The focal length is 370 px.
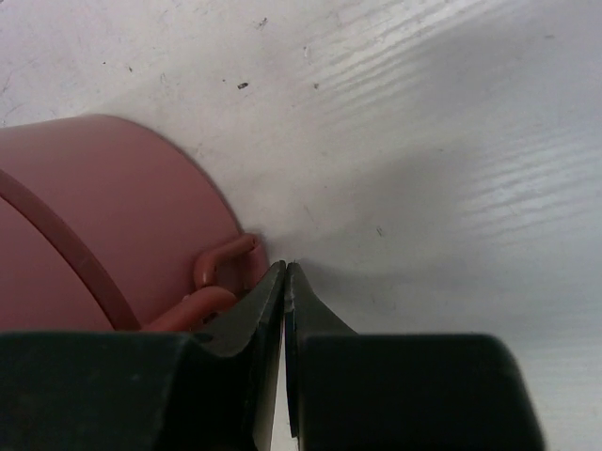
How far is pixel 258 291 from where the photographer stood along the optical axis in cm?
10.9

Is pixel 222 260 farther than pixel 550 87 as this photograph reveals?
Yes

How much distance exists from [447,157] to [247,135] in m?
0.073

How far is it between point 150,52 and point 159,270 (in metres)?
0.086

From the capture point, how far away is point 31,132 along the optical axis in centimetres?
12.4

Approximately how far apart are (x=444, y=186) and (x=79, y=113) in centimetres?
16.0

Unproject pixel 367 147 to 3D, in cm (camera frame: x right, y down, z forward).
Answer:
(2.3, -2.9, 12.8)

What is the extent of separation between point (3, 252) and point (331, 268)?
10.6 cm

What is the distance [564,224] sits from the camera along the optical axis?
11.5cm

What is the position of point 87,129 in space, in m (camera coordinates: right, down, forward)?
(-0.080, -0.038, 0.136)

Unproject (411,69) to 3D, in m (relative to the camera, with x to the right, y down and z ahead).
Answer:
(0.034, -0.050, 0.113)

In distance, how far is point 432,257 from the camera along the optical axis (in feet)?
0.442

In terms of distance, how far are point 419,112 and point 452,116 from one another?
1.0cm

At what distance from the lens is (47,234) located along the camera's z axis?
98mm

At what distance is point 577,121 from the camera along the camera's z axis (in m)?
0.104

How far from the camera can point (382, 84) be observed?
0.387 ft

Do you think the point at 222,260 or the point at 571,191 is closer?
the point at 571,191

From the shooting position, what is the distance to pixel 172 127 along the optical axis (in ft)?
0.498

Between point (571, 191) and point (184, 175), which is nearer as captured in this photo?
point (571, 191)

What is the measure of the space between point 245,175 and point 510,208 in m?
0.096

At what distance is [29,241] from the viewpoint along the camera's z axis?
95mm
